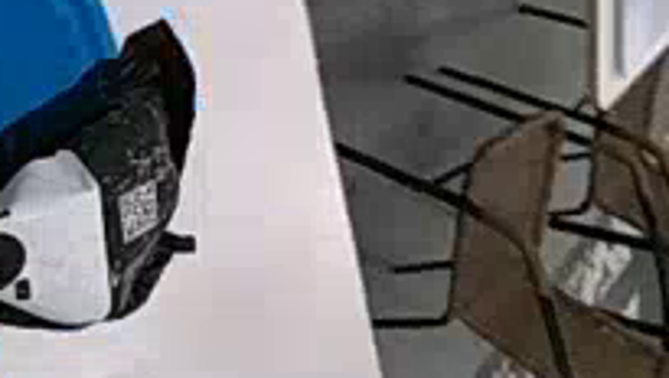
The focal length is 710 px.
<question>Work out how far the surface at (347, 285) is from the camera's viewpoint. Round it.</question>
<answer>0.6 metres</answer>
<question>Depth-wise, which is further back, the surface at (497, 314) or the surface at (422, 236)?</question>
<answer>The surface at (422, 236)</answer>
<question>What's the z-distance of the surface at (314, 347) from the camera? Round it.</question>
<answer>0.5 metres</answer>
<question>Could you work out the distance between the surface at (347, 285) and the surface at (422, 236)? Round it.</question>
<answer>1.7 metres</answer>
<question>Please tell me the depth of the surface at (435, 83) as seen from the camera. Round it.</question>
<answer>1.9 metres</answer>
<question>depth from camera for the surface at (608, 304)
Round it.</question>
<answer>3.8 metres</answer>
